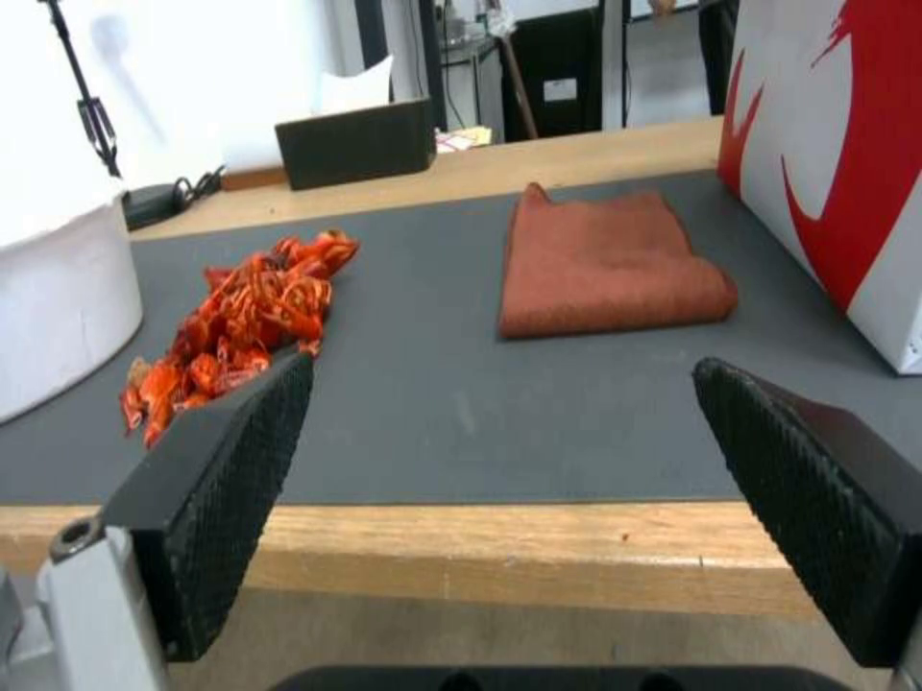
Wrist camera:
- the dark tissue box max extent: 24 centimeters
- deeper of the dark tissue box and the cloth @ (613, 265): the dark tissue box
